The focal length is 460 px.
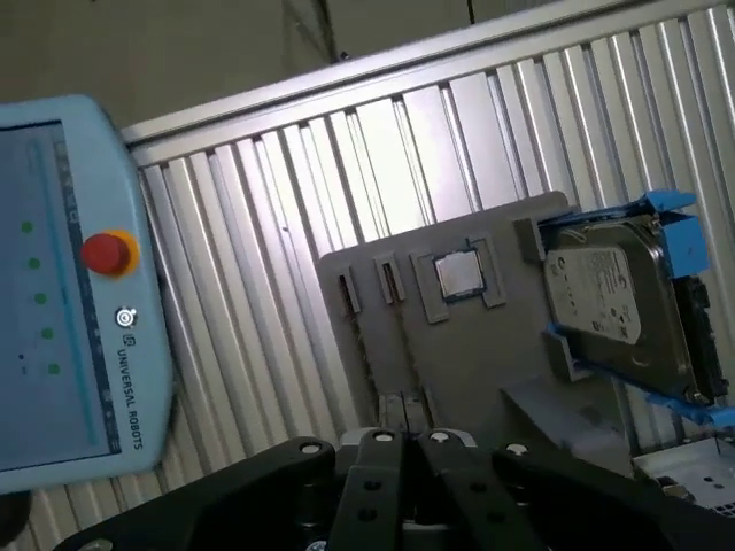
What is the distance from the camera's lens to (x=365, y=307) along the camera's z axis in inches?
14.44

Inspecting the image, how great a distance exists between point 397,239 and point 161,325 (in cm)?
19.7

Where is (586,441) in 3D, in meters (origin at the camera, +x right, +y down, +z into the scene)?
(0.116, 0.085, 0.239)

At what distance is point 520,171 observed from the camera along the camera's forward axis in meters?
0.370

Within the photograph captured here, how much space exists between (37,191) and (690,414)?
0.452 metres

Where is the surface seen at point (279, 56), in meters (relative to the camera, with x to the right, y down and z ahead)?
(-0.223, -0.562, 1.131)

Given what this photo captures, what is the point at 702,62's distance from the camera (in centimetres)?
36.1

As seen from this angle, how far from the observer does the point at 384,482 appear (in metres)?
0.089

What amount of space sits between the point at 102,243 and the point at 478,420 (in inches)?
12.49

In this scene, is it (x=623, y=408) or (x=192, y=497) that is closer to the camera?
(x=192, y=497)

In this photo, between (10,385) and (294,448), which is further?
(10,385)

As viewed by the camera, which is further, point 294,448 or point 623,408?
point 623,408

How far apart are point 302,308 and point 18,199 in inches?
9.10

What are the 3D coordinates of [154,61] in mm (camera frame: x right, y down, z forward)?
(-542, -557, 1138)

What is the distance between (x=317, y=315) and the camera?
1.239ft

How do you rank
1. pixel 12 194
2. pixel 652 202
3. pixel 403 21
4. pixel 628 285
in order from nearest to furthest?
pixel 652 202 < pixel 628 285 < pixel 12 194 < pixel 403 21

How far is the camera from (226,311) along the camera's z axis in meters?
0.378

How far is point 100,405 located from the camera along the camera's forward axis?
1.153ft

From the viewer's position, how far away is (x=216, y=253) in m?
0.377

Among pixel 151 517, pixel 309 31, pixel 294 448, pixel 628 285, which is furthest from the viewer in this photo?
pixel 309 31

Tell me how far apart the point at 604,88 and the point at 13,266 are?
487 mm

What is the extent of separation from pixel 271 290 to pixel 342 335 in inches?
2.75

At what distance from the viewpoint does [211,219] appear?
0.373m
